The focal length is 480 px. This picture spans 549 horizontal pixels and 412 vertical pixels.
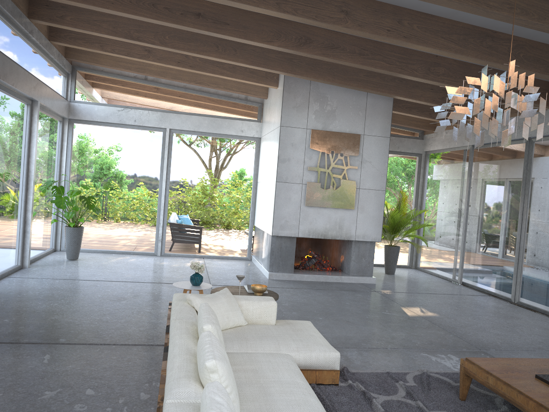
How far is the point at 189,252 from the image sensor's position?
401 inches

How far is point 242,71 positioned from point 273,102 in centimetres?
88

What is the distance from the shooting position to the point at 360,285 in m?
8.46

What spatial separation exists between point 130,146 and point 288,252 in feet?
13.4

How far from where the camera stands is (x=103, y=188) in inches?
386

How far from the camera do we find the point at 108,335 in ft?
15.4

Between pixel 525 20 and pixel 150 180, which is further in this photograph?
pixel 150 180

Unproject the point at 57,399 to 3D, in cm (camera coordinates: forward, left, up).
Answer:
(326, 149, -133)

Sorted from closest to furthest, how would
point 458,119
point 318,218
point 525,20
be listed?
point 458,119 → point 525,20 → point 318,218

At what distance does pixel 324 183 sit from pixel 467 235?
10.5ft

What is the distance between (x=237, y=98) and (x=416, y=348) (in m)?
6.81

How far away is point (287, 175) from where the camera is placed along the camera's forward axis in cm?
832

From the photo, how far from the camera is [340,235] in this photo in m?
8.54

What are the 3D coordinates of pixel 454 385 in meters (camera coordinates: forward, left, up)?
(4.05, -1.54, -1.53)

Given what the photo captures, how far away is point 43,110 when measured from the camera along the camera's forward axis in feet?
26.7

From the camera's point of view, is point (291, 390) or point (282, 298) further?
point (282, 298)

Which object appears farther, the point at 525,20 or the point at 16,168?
the point at 16,168

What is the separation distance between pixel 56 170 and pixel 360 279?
20.6 ft

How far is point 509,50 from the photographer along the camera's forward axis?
18.8ft

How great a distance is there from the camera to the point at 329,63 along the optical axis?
7742 mm

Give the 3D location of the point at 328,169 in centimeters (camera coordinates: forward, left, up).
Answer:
(841, -95, 64)

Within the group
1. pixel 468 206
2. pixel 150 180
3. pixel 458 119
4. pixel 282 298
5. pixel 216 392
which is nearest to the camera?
pixel 216 392

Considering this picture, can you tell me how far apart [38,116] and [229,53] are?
3236mm
